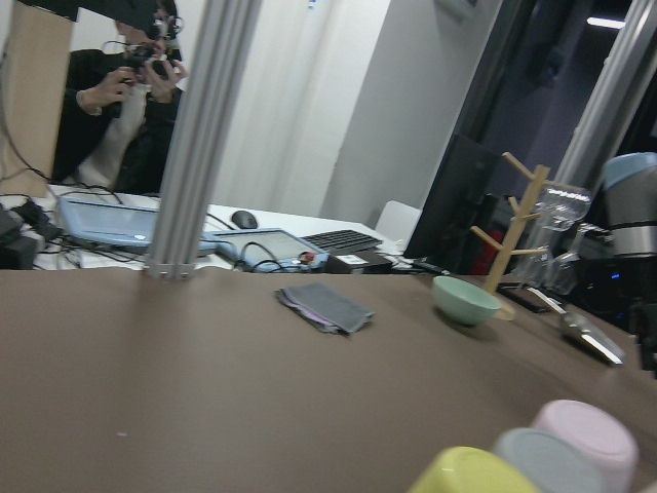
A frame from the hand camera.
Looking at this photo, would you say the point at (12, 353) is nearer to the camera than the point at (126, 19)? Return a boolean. true
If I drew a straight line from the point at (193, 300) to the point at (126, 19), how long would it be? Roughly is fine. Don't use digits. seventy-five centimetres
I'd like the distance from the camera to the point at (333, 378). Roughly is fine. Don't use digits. fifty-eight centimetres
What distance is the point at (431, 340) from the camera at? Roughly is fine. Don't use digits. eighty centimetres
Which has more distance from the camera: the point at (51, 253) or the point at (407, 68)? the point at (407, 68)
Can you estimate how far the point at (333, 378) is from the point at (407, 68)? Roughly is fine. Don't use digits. two hundred forty centimetres
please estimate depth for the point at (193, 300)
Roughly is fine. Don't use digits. sixty-five centimetres
